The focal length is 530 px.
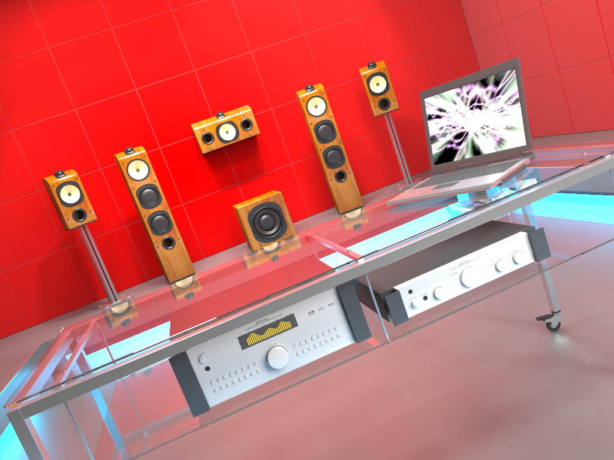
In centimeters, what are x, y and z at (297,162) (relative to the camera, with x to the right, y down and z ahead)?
(-8, -59, 468)

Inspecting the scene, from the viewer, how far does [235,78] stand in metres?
4.48

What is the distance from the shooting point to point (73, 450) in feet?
7.85

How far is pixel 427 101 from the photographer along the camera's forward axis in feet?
5.62

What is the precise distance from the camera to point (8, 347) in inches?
151

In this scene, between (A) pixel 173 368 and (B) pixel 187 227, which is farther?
(B) pixel 187 227

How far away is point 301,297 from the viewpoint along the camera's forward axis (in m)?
1.14

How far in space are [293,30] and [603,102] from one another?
97.8 inches

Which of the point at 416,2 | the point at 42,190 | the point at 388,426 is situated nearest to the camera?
the point at 388,426

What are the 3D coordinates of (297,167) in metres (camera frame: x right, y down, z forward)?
(-0.09, -0.55, 4.68)

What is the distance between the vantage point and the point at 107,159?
4.31 meters

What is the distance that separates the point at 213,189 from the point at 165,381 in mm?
3196

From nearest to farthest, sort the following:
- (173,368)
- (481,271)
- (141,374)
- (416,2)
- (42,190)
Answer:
(173,368)
(481,271)
(141,374)
(42,190)
(416,2)

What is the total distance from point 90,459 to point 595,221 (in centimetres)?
274

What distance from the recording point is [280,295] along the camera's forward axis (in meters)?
1.14

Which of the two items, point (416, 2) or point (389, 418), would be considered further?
point (416, 2)

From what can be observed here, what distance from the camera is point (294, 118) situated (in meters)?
4.63

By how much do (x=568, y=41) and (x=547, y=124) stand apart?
74cm

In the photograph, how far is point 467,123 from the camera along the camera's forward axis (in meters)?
1.62

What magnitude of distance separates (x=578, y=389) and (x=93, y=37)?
4.13 m

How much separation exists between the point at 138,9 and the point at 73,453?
132 inches

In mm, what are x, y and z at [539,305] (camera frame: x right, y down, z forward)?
(951, 310, 2170)
